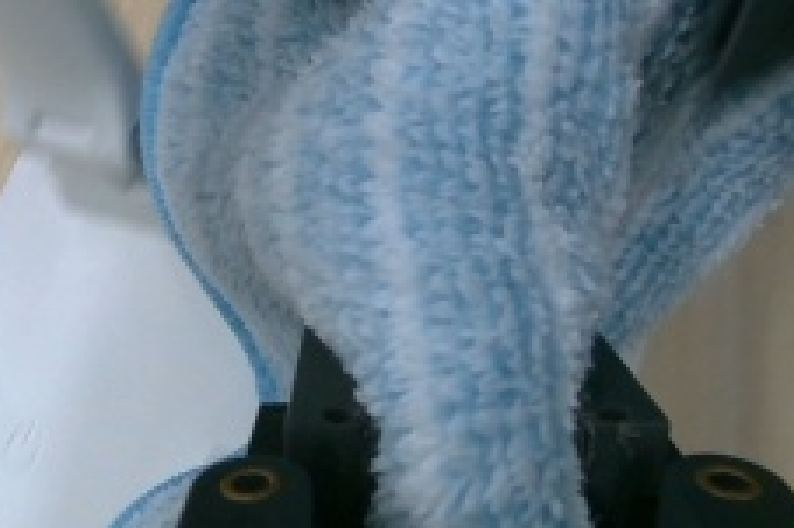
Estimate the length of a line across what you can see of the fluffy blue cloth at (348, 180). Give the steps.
True span ≈ 8.2 cm
Edges: (149, 88), (650, 320)
Apparent span = √((650 − 149)² + (320 − 88)²) = 552 px
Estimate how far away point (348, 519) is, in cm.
7.7
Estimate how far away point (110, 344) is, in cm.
18.1
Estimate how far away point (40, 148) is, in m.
0.175
